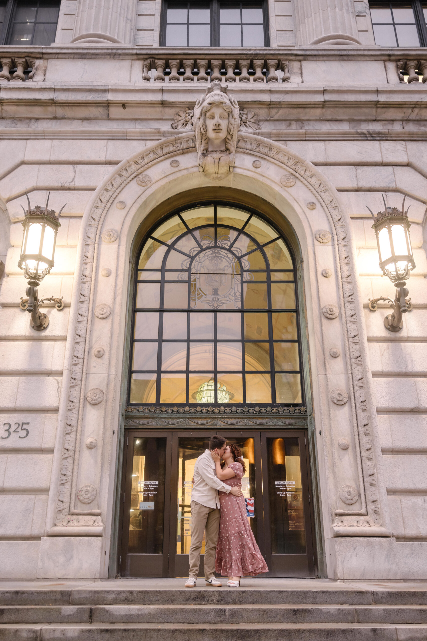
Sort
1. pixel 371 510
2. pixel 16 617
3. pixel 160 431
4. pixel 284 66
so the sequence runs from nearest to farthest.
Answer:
pixel 16 617 → pixel 371 510 → pixel 160 431 → pixel 284 66

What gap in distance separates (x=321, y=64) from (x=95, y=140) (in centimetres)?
552

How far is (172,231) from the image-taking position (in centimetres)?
1095

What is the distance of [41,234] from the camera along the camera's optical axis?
8531mm

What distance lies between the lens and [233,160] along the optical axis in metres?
10.4

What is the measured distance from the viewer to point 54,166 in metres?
10.3

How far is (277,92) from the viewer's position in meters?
10.6

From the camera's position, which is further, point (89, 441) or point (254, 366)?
point (254, 366)

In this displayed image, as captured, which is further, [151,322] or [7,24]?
[7,24]

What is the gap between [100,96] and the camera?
10.5 metres

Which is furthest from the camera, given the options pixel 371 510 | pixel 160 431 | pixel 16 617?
pixel 160 431

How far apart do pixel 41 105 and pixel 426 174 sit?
8.38 m

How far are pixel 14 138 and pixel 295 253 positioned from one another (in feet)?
21.6

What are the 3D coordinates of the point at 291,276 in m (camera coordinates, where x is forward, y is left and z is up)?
(10.49, -1.68, 0.95)

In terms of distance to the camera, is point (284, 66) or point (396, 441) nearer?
point (396, 441)

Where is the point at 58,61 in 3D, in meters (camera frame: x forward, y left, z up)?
(11.25, 3.59, 5.98)

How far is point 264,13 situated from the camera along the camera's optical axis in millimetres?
13055

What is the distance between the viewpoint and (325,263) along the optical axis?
31.0 ft

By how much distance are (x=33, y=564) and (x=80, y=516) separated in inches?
39.0

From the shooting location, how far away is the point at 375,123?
10.7 m

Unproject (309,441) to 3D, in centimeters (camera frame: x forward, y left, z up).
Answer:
(909, -179, -225)

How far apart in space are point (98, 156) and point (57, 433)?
583 centimetres

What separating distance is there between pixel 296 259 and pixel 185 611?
7242 mm
